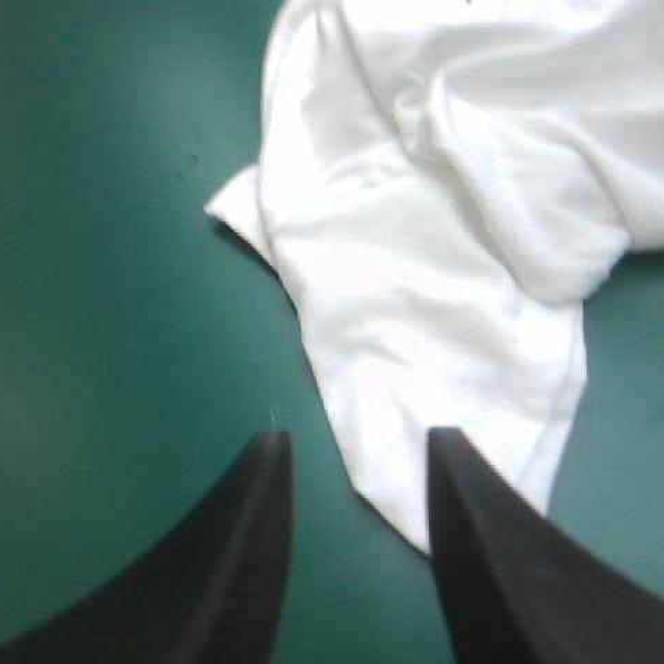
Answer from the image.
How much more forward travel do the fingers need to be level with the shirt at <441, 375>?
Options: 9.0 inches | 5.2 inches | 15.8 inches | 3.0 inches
5.2 inches
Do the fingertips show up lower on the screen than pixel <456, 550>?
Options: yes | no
no
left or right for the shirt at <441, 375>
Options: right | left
right
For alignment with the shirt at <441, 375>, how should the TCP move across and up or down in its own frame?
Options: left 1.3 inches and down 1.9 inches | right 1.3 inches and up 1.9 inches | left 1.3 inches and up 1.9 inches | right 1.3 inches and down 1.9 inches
right 1.3 inches and down 1.9 inches
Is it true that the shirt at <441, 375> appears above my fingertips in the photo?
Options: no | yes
yes
